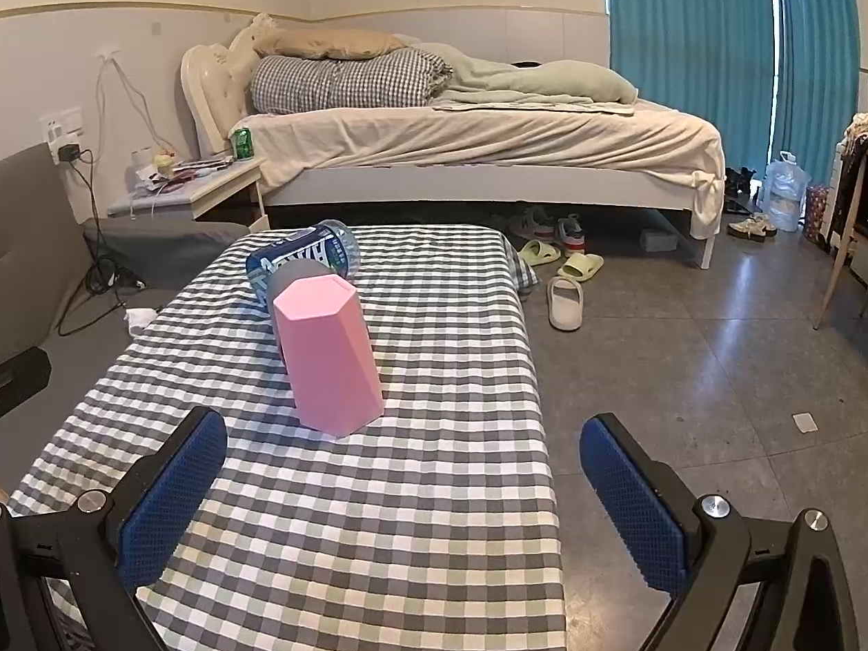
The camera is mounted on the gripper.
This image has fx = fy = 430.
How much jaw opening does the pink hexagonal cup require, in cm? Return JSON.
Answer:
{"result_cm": 6}
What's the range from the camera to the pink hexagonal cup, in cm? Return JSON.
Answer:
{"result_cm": 24}
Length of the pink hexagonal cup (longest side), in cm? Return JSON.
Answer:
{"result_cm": 11}
